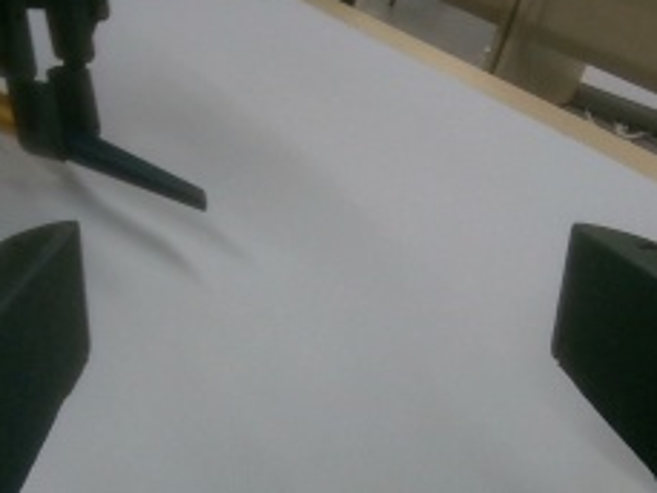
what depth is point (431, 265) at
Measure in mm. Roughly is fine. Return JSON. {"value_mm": 318}
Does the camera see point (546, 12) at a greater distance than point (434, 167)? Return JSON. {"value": true}
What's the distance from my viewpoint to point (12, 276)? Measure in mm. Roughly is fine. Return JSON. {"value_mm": 74}
